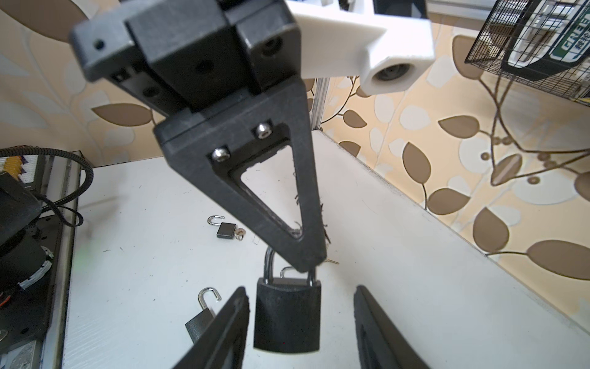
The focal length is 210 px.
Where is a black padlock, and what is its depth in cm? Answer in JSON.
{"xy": [287, 316], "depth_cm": 9.4}
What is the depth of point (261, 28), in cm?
6.5
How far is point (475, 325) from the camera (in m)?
0.354
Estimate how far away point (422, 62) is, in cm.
10.4
